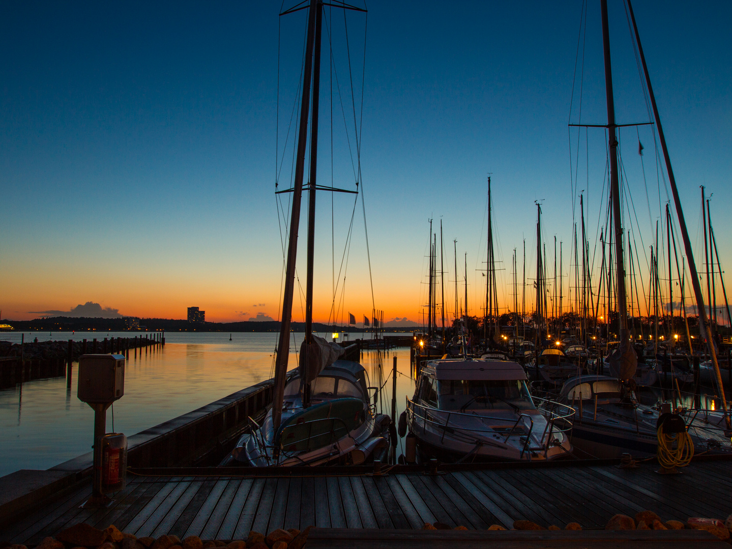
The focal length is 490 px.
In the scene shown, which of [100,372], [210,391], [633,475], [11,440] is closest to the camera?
[100,372]

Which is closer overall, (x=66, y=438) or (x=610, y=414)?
(x=610, y=414)

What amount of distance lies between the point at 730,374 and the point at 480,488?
30.2 meters

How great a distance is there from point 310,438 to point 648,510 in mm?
5861

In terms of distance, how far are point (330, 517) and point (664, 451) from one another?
16.1 ft

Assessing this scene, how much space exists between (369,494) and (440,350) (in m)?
43.4

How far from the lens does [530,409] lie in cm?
1241

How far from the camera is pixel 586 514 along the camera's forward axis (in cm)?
537

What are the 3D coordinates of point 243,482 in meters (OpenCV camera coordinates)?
(-1.54, 2.62, 6.13)

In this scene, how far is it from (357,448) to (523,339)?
44351 millimetres

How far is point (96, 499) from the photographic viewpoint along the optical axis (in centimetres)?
529

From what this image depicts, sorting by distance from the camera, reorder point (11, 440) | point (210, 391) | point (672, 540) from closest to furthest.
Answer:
point (672, 540)
point (11, 440)
point (210, 391)

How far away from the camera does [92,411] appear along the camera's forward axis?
2561 centimetres

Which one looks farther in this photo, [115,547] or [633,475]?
[633,475]

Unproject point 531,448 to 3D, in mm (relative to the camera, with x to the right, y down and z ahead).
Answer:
(3382, 3557, 10127)

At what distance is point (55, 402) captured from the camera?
91.6 ft

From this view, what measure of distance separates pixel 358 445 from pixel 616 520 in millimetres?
6183

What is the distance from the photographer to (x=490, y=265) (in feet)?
110

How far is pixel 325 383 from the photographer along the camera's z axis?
45.9ft

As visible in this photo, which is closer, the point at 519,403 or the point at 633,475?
the point at 633,475

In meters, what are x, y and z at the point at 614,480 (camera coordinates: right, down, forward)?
(3.30, 2.74, 6.59)

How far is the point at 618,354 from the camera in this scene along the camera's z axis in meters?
11.9

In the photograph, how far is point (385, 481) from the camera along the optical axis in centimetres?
627
